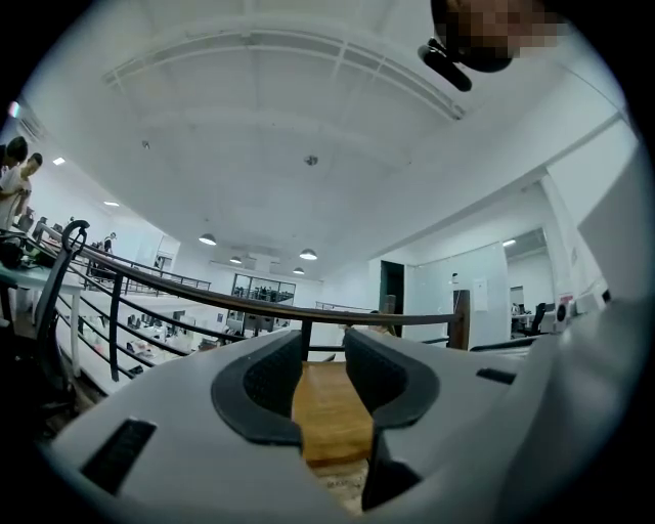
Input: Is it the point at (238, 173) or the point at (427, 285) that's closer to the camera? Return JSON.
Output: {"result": "point at (238, 173)"}
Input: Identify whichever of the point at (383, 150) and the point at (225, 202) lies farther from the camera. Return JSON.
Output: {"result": "point at (225, 202)"}
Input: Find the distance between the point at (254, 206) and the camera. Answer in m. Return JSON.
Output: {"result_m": 3.72}
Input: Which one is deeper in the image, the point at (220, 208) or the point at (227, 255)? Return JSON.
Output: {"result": "point at (227, 255)"}
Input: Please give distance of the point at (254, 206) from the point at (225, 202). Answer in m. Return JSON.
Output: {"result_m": 0.80}
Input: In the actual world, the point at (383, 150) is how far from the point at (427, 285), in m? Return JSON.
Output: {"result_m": 3.35}
